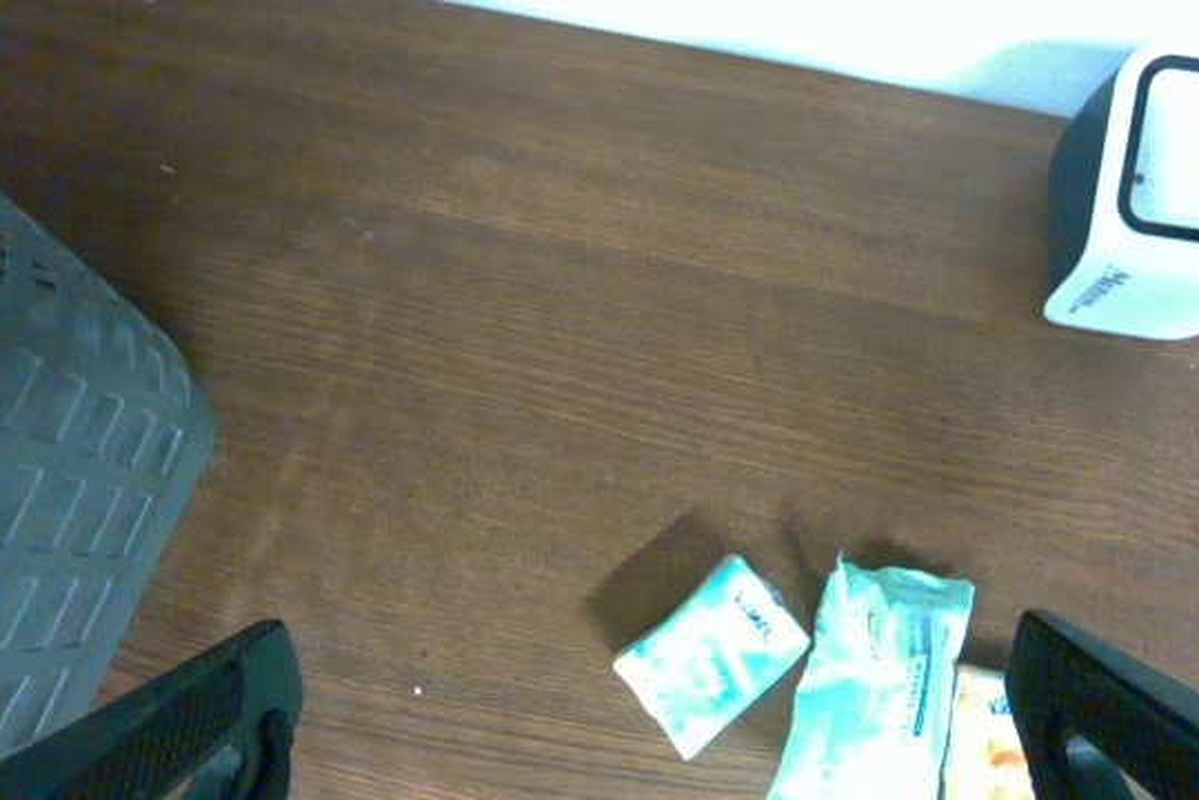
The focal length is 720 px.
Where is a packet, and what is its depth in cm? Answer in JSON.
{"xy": [867, 743], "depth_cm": 30.1}
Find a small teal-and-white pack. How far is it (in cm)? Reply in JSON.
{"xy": [709, 658], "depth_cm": 31.6}
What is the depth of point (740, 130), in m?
0.435
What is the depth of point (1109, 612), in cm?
35.9
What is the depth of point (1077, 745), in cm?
8.0
